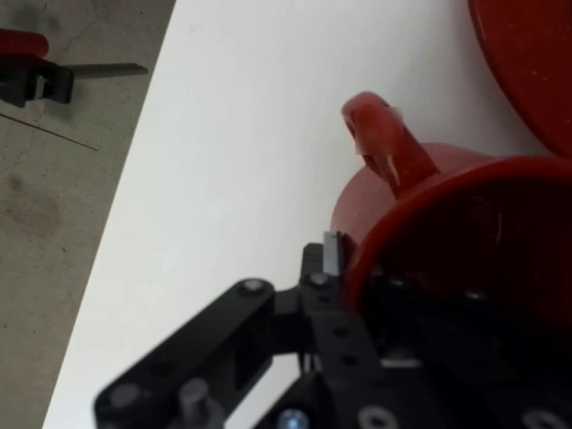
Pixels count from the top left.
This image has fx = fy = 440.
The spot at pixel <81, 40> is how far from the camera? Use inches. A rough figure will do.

49

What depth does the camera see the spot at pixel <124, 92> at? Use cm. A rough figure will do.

129

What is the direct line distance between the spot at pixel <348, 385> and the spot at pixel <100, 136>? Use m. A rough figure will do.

1.44

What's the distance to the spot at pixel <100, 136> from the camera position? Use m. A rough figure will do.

1.36

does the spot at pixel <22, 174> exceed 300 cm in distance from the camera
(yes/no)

no

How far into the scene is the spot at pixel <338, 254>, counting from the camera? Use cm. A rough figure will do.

15

